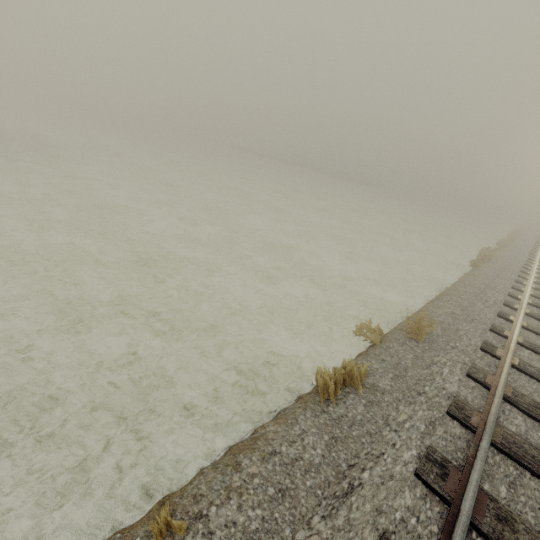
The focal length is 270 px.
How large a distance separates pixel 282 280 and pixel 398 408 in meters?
6.19

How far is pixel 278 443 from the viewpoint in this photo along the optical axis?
3.38m

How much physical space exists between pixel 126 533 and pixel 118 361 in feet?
10.6

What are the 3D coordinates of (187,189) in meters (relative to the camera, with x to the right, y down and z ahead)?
(-5.78, -5.67, 18.98)

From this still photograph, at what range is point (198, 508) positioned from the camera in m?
2.65

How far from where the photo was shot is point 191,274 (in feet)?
29.0

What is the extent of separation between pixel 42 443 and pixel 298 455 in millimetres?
3565

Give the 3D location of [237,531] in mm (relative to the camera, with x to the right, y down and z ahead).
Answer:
(-301, 2431, 2506)

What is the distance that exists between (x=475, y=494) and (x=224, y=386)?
3895 mm

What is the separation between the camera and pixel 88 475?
358 centimetres

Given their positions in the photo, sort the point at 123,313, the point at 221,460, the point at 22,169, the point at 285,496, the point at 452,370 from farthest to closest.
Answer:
the point at 22,169 > the point at 123,313 > the point at 452,370 > the point at 221,460 > the point at 285,496

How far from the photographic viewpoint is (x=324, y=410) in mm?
3951

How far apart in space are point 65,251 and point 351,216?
70.3 feet

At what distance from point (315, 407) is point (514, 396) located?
3739 millimetres

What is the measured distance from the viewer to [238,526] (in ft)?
8.36

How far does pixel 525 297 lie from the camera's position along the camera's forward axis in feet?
31.1

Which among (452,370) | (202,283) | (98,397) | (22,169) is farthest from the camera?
(22,169)

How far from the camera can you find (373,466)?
3.24 metres

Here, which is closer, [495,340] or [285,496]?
[285,496]

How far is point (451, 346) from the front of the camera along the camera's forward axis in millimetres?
6113

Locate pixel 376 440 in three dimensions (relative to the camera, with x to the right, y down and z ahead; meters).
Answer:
(1.44, 2.29, 3.64)

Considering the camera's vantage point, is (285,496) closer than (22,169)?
Yes
